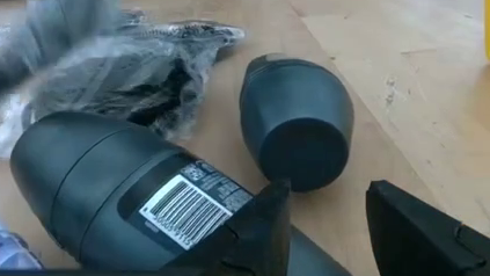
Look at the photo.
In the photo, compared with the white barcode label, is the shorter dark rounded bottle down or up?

up

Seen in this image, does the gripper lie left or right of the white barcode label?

right

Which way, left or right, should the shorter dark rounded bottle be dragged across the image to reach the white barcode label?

left

